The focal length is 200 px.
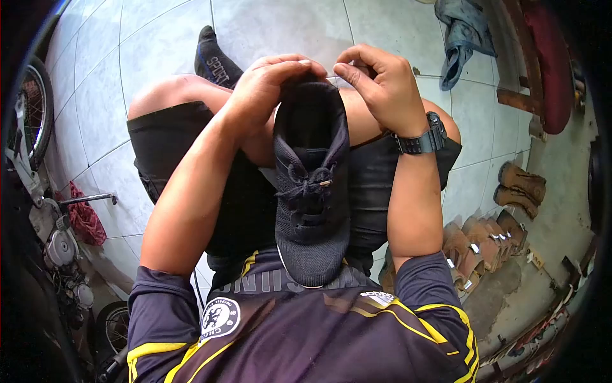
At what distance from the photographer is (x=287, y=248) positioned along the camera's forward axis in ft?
0.83

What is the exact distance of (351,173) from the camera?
0.32 metres

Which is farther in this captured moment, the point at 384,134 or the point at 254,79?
the point at 384,134

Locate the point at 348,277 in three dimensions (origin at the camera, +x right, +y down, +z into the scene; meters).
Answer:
(0.064, 0.135, 0.265)

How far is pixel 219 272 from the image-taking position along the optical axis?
317 mm

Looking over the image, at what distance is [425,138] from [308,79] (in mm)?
165

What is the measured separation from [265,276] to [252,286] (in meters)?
0.03

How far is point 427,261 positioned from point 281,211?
24.3 centimetres

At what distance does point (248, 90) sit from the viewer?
18.4 cm

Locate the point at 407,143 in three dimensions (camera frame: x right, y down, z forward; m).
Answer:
(0.127, -0.052, 0.216)

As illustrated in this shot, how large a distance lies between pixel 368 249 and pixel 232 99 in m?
0.34

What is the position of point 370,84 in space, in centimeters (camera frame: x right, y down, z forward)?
(7.5, -11.6, 19.4)

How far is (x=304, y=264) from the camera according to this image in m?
0.25

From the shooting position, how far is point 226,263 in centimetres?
32.0

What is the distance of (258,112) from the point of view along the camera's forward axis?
20.1cm

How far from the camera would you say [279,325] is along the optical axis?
165 millimetres

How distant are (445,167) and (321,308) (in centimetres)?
30.4

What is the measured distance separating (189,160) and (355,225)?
272 millimetres

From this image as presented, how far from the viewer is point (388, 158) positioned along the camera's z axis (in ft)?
0.95
